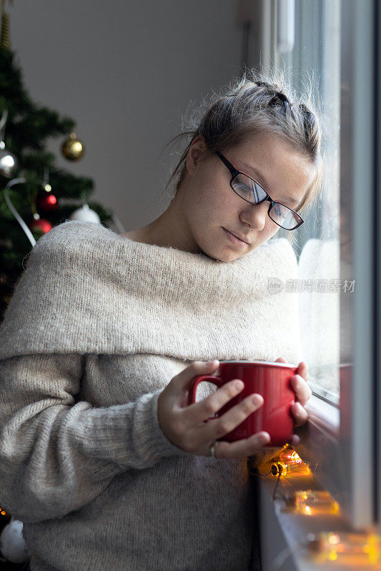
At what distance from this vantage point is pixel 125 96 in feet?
8.08

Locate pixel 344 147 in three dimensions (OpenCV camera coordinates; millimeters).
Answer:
(146, -131, 487)

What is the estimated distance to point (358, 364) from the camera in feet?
1.48

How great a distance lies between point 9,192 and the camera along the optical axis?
5.71 ft

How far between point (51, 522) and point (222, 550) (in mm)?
251

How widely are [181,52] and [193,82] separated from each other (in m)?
0.15

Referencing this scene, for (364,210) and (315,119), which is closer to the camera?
(364,210)

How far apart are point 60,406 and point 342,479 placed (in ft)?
1.39

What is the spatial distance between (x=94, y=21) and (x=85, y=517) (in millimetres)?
2370

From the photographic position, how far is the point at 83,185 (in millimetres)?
1917

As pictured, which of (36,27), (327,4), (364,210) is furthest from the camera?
(36,27)

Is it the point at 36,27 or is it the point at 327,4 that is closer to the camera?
the point at 327,4

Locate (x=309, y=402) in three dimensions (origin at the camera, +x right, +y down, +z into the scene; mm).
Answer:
(164, 161, 708)

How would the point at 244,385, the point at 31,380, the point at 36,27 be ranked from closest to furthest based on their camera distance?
the point at 244,385 < the point at 31,380 < the point at 36,27

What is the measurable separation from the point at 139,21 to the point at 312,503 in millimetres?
2433

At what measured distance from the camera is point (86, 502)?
28.9 inches

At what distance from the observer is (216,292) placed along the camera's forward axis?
32.8 inches

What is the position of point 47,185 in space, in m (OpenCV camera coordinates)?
(-0.51, -0.36, 1.84)

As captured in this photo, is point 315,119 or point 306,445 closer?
point 306,445

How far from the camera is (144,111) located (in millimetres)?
2457

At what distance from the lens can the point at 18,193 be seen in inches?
69.7

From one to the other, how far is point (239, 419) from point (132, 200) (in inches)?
79.9

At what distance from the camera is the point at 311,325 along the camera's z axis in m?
0.97
